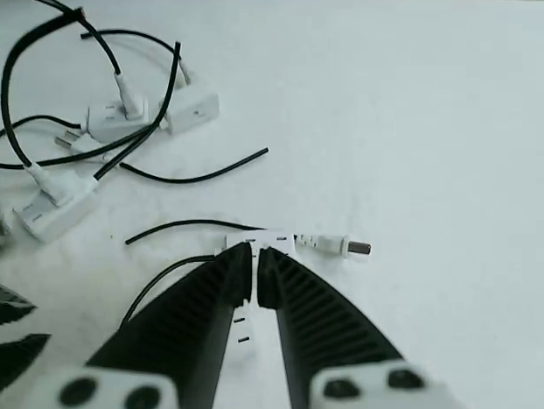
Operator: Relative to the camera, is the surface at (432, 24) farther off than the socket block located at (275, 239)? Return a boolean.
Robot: True
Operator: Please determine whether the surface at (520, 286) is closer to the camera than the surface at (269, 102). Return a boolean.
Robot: True
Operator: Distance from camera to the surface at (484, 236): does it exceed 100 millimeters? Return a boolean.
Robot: True
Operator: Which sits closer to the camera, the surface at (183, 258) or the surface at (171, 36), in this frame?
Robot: The surface at (183, 258).
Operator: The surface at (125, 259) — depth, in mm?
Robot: 280 millimeters.
